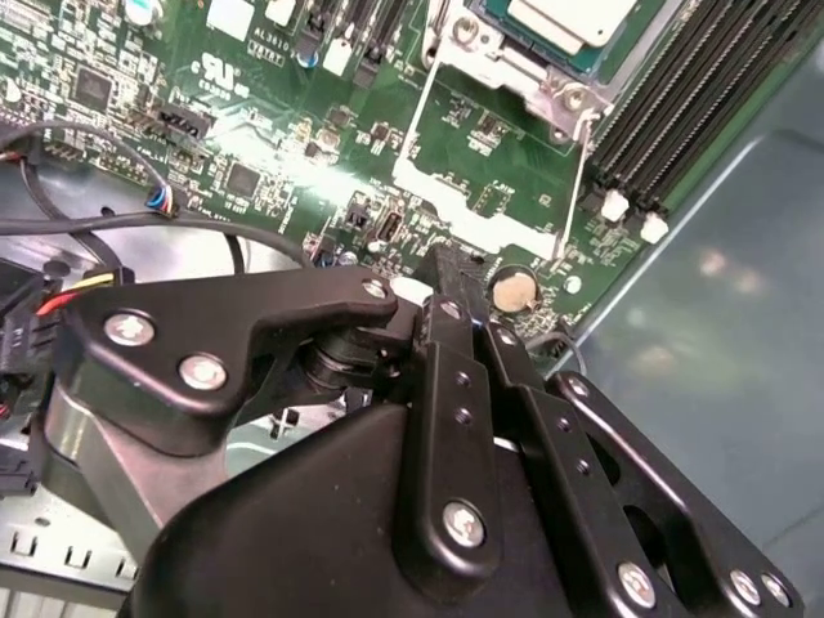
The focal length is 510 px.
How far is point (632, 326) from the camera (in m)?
0.214
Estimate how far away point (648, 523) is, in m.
0.100
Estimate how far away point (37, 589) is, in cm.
20.2
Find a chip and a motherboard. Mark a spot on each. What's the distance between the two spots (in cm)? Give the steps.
Chip: pixel (93, 89), depth ≈ 18.0 cm
Motherboard: pixel (522, 134), depth ≈ 19.4 cm
Offset in the image plane ≈ 15.6 cm
Depth offset = 19.4 - 18.0 = 1.4 cm
Straight-line distance = sqrt(offset in the image plane^2 + depth offset^2) = sqrt(15.6^2 + 1.4^2) = 15.7 cm
